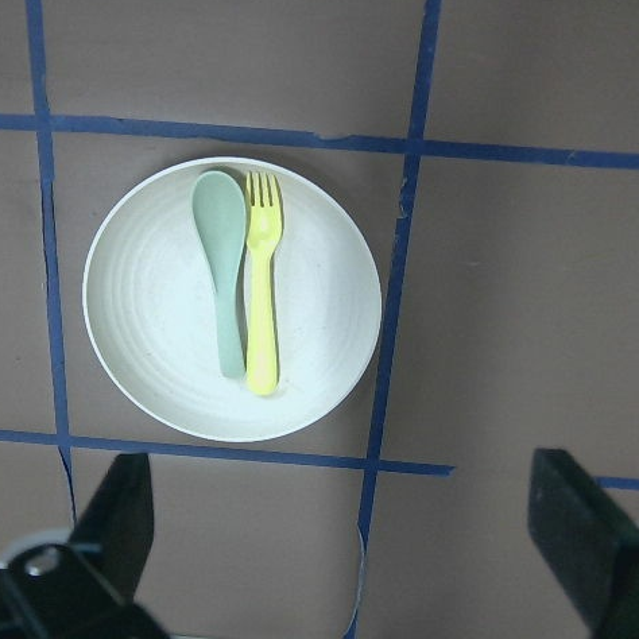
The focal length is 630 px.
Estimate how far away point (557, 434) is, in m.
0.47
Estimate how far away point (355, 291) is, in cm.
42.9
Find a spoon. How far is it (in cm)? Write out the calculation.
Location: (219, 200)
Edge pixels: (213, 170), (242, 374)
Apparent span = √((242 − 213)² + (374 − 170)²) = 206 px
True span ≈ 14.4 cm
Distance from the camera = focal length × true span / apparent span = 630 × 14.4 / 206 = 44.0 cm
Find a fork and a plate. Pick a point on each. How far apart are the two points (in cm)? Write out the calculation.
Fork: pixel (263, 190), depth ≈ 40.2 cm
Plate: pixel (146, 281), depth ≈ 44.4 cm
Difference across the image ≈ 10.1 cm
Depth difference = 44.4 − 40.2 = 4.2 cm
Distance = √(difference across the image² + depth difference²) = √(10.1² + 4.2²) = 10.9 cm
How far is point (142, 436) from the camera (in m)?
0.49
